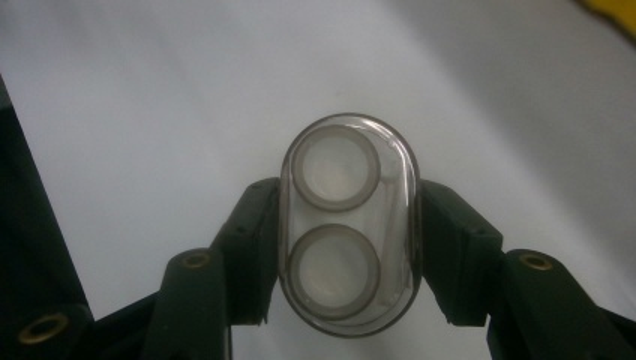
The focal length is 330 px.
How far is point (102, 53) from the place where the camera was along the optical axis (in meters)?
0.171

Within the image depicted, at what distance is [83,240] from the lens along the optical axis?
0.143 m

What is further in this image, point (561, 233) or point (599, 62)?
point (599, 62)

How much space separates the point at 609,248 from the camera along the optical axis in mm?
145

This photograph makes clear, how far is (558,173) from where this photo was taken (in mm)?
155

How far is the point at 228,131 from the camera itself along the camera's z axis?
159 mm

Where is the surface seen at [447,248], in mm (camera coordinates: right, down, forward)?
(30, 16, 74)

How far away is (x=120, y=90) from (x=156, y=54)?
0.027 metres

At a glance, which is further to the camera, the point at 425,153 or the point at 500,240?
the point at 425,153

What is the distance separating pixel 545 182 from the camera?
153 millimetres

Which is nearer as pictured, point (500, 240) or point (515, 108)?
point (500, 240)

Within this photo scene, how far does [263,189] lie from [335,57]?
10.9 cm

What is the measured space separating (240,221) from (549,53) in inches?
7.51

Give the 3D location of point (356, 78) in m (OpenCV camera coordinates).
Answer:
(0.020, -0.052, 0.168)

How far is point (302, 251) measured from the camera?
76 mm

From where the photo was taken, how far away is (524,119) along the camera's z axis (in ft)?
0.535

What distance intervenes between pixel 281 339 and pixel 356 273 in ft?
0.248

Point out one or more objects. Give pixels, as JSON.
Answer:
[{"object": "small clear oval case", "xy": [348, 225]}]
